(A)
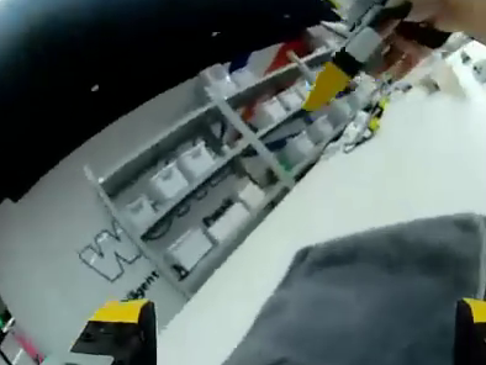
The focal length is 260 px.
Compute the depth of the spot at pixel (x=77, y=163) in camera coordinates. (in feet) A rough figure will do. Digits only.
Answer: 8
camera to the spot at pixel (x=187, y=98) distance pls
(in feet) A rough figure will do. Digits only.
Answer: 11
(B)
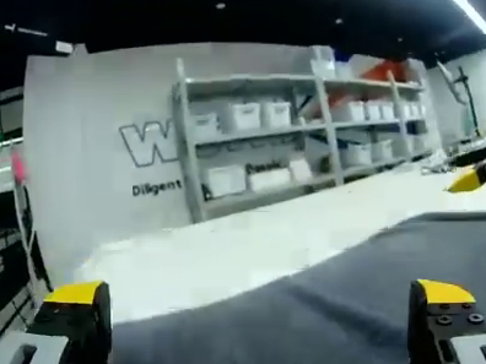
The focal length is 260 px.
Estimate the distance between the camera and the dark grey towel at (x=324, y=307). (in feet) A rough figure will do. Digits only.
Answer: 1
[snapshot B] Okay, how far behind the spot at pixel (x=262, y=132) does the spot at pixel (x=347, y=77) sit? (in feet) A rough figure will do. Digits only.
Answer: 2
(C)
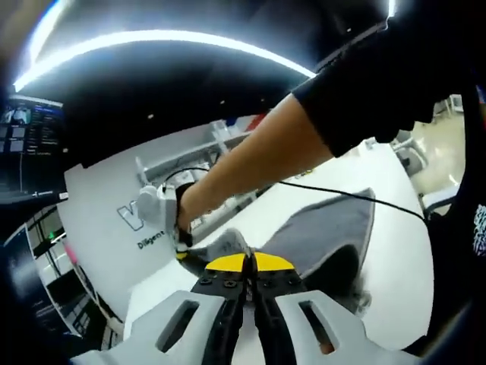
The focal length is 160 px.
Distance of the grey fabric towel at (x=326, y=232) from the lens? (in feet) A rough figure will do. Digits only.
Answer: 1
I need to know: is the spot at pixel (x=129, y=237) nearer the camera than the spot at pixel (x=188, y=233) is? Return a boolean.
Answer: false
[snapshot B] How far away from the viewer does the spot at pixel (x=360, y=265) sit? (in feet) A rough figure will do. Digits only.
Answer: 1
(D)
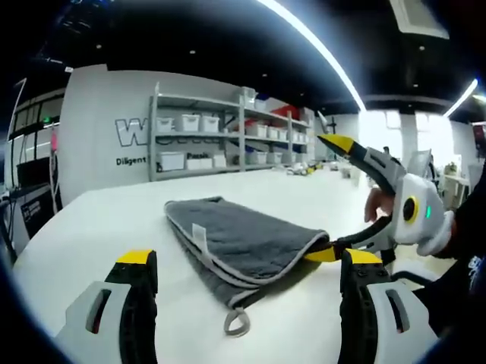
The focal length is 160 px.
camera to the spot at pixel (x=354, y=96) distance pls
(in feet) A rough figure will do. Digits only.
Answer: 10
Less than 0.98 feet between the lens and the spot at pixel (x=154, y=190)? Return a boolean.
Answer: false
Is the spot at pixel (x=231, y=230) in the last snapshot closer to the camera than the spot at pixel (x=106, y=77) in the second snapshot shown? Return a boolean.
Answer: true
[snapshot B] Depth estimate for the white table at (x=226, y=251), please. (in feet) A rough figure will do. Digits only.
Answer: 2
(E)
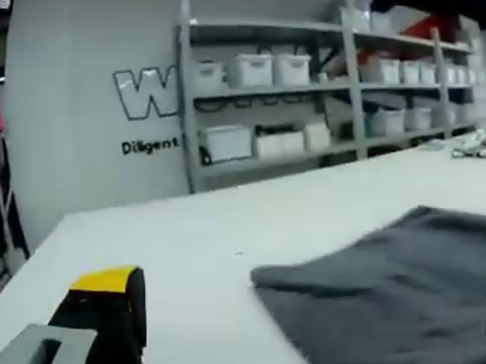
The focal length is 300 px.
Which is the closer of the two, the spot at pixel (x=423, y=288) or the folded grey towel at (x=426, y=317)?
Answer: folded grey towel at (x=426, y=317)
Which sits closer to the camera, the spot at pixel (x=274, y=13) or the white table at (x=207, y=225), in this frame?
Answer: white table at (x=207, y=225)
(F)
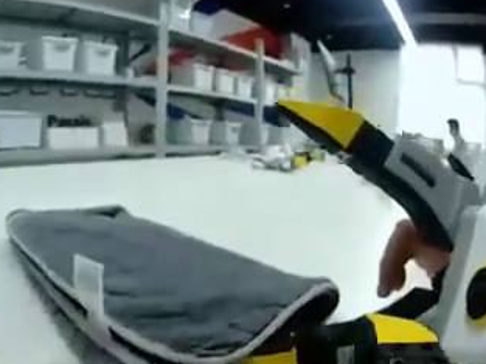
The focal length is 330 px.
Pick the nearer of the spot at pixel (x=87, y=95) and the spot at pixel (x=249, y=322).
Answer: spot at pixel (x=249, y=322)
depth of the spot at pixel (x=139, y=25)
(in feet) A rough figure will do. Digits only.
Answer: 8
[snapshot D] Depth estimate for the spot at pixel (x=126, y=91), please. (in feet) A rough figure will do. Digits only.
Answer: 6
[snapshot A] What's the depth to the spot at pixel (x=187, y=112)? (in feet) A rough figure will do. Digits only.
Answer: 11
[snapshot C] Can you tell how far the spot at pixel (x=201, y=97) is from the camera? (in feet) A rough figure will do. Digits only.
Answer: 9
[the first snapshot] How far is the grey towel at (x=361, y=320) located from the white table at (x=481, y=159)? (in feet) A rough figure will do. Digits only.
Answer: 1
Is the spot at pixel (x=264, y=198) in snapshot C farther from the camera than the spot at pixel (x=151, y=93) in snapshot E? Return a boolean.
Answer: false
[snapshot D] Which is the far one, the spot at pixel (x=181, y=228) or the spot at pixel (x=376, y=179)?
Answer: spot at pixel (x=181, y=228)
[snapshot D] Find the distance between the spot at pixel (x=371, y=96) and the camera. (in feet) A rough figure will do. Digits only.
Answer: 11
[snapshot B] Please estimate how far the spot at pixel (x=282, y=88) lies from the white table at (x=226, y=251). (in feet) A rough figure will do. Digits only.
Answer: 9
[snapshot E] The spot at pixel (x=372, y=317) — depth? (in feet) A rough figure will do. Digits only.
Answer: 1
